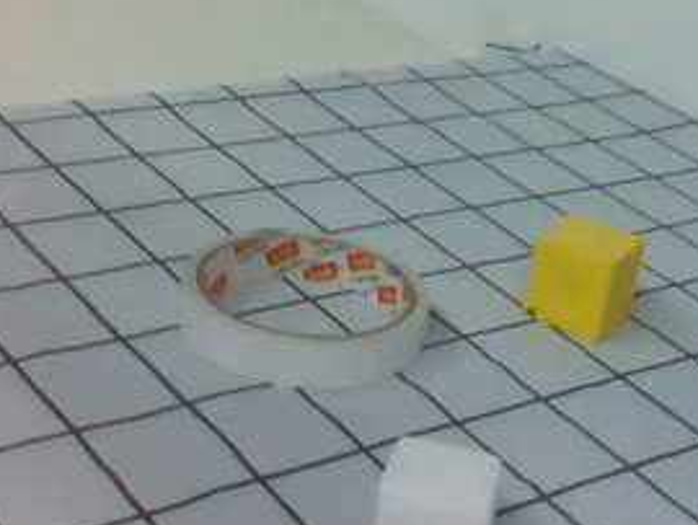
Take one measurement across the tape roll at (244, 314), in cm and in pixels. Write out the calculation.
Actual size ≈ 8.9 cm
Opposite edges: (185, 294), (428, 325)
Size in pixels = √((428 - 185)² + (325 - 294)²) = 245 px
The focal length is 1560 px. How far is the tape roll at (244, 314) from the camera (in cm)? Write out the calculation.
Distance from the camera = focal length × actual size / size in pixels = 1560 × 8.9 / 245 = 56.7 cm
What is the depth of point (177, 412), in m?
0.520
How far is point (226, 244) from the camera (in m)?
0.604
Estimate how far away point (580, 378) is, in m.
0.590
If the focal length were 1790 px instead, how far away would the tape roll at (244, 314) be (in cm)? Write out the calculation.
Distance from the camera = focal length × actual size / size in pixels = 1790 × 8.9 / 245 = 65.0 cm
